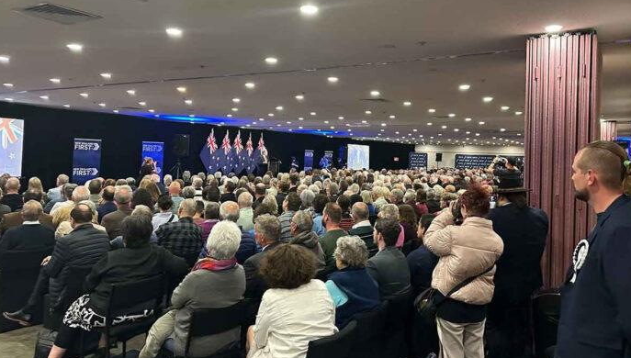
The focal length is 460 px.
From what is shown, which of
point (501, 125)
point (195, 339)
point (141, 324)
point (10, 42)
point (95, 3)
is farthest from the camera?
point (501, 125)

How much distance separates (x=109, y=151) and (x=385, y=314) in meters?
17.8

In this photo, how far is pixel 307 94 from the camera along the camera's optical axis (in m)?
11.2

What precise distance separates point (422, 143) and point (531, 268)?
33.8 meters

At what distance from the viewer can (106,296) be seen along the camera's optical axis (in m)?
3.41

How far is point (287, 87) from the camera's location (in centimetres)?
1022

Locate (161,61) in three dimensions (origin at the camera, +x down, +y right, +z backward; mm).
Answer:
(-1983, -2612, -7835)

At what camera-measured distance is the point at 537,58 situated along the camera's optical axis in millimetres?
5329

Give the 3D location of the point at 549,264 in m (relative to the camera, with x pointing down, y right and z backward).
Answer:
(0.95, 2.58, -5.04)

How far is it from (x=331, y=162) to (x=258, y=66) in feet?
75.0

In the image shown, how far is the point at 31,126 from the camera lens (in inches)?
628

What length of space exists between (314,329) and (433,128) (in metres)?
19.4

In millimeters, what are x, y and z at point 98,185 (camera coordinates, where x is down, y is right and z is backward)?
(106, -3307, -7064)

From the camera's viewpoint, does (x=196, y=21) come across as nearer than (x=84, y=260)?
No

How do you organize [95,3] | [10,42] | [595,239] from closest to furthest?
[595,239]
[95,3]
[10,42]

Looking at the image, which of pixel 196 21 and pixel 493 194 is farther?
pixel 493 194

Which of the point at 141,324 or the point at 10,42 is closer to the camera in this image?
the point at 141,324

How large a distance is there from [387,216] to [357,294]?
71.0 inches

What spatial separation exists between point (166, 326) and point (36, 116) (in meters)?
15.9

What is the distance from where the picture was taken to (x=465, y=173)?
1834cm

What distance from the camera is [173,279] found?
4151 mm

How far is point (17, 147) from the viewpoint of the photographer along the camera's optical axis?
15.3m

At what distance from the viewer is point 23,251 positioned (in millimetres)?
4510
